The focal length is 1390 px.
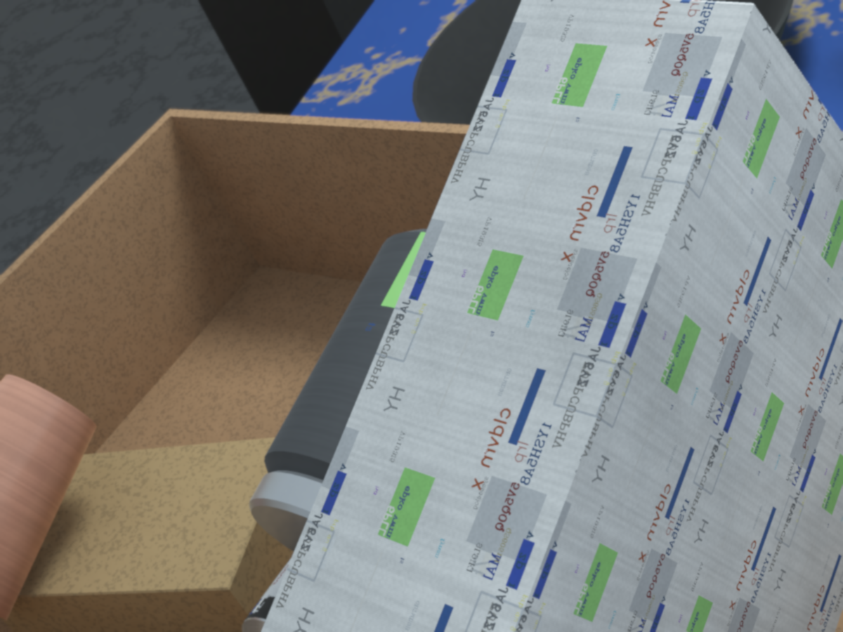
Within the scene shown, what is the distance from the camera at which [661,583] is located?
1.053ft

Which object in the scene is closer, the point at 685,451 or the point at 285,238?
the point at 685,451

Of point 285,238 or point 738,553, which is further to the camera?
point 285,238

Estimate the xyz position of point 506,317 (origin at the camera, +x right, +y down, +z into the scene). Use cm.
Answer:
(1.9, 0.0, 30.8)

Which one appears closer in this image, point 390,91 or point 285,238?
point 285,238

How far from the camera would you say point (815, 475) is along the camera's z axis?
0.376 meters

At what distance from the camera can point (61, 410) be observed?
0.654m

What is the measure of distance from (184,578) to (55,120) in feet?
9.982

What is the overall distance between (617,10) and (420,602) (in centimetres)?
14.2

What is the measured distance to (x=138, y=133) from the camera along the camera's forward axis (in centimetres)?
325.9

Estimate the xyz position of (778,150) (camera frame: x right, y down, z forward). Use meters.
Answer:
(0.083, -0.038, 0.323)

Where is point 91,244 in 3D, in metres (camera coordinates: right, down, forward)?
(-0.183, -0.040, 0.769)

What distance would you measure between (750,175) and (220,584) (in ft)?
1.240

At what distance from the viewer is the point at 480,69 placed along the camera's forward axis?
918 mm

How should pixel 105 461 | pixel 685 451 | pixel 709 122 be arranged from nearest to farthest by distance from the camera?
pixel 709 122 < pixel 685 451 < pixel 105 461

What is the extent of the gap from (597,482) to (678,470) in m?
0.034

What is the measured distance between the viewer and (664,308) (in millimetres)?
298

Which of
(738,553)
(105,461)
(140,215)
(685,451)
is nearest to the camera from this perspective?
(685,451)

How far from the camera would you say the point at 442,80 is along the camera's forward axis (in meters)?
0.896

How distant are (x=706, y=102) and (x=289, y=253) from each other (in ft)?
1.822

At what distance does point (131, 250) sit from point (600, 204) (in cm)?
52.7

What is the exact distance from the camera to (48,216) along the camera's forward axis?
3122mm

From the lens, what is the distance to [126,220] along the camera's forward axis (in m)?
0.785
